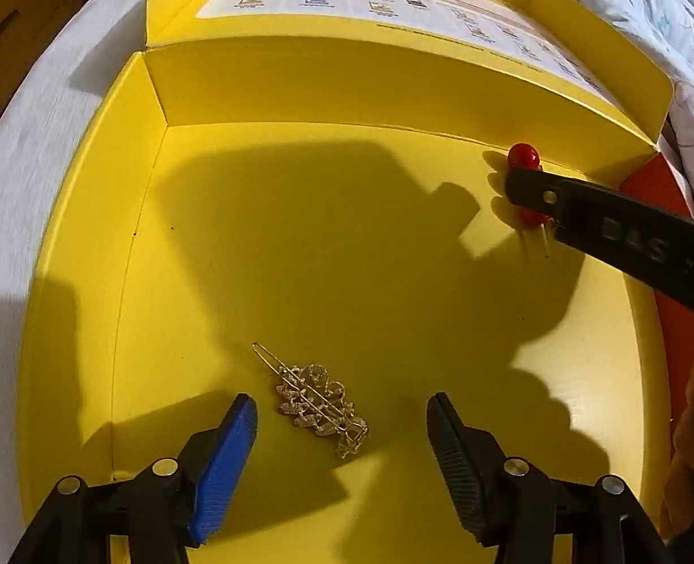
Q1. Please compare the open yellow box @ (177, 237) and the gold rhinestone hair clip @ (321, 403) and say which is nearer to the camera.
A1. the gold rhinestone hair clip

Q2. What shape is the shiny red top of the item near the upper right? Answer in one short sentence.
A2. The shiny red top is round like a ball.

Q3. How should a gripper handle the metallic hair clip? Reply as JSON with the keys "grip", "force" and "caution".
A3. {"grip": "pinch it across its narrow middle", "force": "light", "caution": "avoid bending the thin wire parts"}

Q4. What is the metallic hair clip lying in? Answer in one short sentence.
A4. The hair clip is lying in an open yellow box.

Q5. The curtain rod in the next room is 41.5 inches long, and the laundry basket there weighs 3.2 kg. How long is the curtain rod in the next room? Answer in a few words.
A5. 41.5 inches

